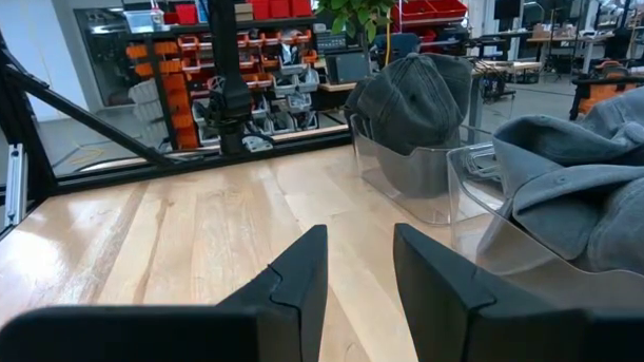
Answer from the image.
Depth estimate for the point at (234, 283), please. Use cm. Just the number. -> 36.9
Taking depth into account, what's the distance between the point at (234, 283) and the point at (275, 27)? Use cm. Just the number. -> 234.0
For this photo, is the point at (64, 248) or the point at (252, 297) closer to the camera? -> point at (252, 297)
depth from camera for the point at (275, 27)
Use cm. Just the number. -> 237.1
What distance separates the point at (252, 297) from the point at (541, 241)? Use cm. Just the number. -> 23.6
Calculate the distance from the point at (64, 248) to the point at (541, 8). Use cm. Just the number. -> 530.9
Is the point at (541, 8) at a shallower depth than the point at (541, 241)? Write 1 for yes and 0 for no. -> 0
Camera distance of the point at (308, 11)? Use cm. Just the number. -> 235.7
